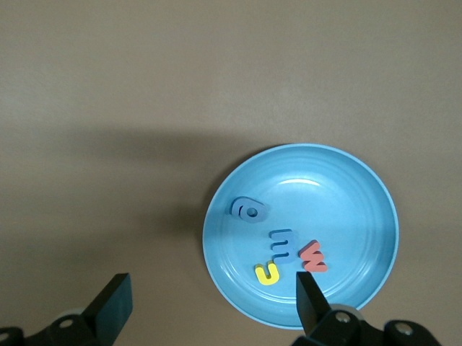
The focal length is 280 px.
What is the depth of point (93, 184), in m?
0.30
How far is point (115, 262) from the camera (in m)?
0.31
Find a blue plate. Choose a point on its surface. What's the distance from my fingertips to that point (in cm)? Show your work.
Where the fingertips would meet: at (214, 275), depth ≈ 16.4 cm
Blue plate: at (316, 192), depth ≈ 29.0 cm
Ahead = object depth − fingertip depth = 29.0 − 16.4 = 12.6 cm
Right of the fingertips ≈ 9.8 cm
Down from the fingertips ≈ -4.0 cm
Straight-line distance = √(ahead² + right² + down²) = √(12.6² + 9.8² + (-4.0)²) = 16.5 cm
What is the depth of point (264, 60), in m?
0.28
